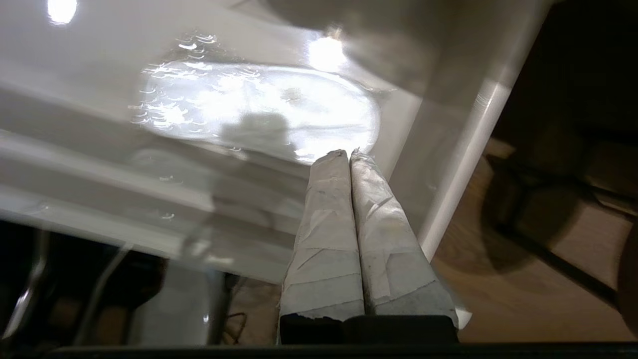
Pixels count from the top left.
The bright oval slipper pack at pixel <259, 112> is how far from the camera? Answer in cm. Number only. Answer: 36.8
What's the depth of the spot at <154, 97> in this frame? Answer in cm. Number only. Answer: 35.8
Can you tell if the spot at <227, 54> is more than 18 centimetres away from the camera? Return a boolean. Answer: true
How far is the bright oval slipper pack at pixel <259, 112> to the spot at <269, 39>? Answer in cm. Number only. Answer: 9.4
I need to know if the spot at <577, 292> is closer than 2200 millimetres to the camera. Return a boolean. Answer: true
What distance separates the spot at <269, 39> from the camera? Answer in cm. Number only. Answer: 38.4
